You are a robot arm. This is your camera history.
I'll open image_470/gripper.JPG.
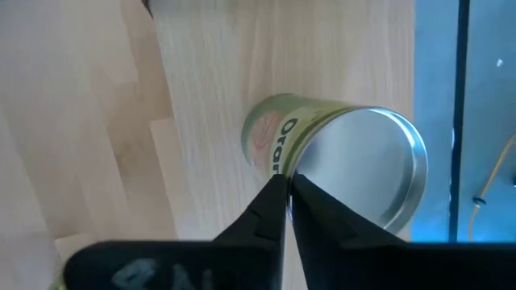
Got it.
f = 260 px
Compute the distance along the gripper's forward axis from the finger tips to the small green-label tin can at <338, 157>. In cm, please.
1.7
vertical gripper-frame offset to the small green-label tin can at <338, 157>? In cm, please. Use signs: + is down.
-0.7
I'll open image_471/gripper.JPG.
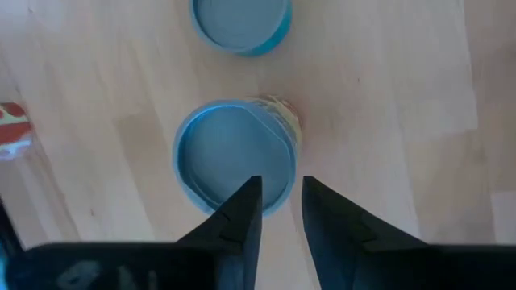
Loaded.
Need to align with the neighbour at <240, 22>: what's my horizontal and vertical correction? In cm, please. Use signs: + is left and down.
(+2.2, -7.1)
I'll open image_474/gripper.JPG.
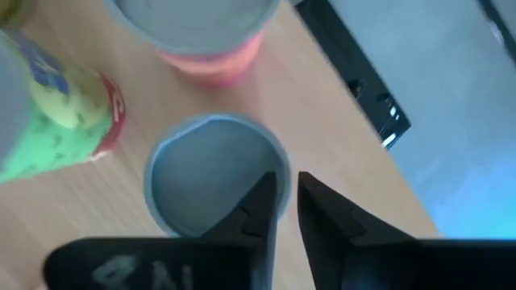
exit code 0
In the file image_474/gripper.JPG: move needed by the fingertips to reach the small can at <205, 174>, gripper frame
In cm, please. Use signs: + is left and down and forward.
(+3.4, -0.1, +1.2)
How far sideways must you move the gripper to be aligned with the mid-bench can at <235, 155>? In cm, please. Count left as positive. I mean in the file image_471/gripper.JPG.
+2.2
